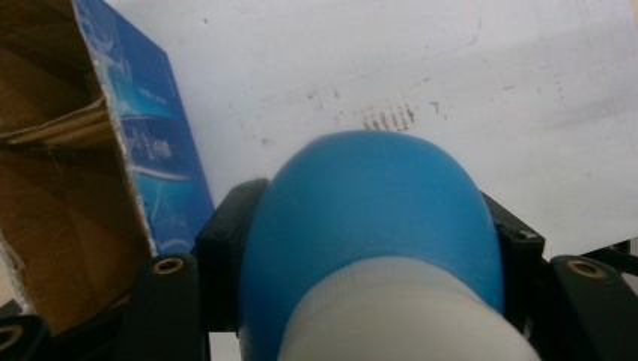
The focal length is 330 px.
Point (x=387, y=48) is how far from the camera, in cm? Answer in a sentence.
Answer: Point (x=387, y=48) has a depth from the camera of 39.4 centimeters.
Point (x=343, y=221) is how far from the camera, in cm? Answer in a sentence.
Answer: Point (x=343, y=221) has a depth from the camera of 7.0 centimeters.
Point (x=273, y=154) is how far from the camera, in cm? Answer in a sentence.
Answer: Point (x=273, y=154) has a depth from the camera of 39.3 centimeters.
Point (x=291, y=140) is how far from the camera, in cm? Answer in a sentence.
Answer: Point (x=291, y=140) has a depth from the camera of 39.3 centimeters.
